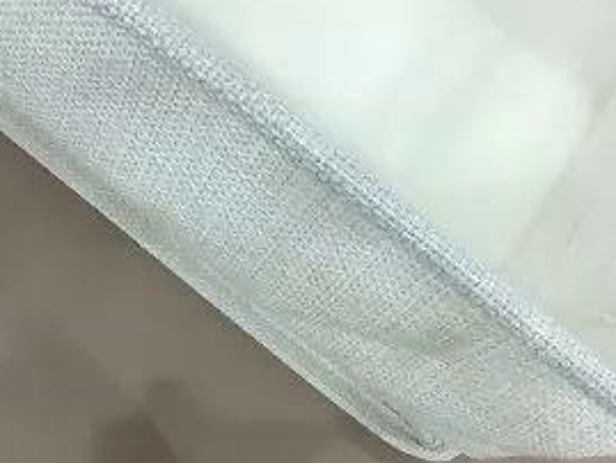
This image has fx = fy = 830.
> Between point (447, 248) and point (328, 432), how far is it, in mm?
128
> From the camera's viewpoint, is point (296, 44) closer in than point (8, 377)? Yes or no?
No.
> Let me know the depth of point (230, 19). Report lengths in mm.
263
